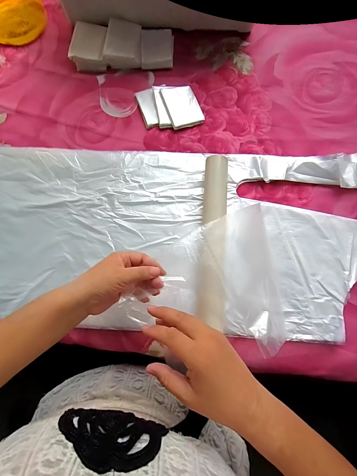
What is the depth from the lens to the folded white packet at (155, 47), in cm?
47.5
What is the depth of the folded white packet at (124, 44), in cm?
45.8
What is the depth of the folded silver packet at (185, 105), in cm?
43.8
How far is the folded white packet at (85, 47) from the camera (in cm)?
46.8
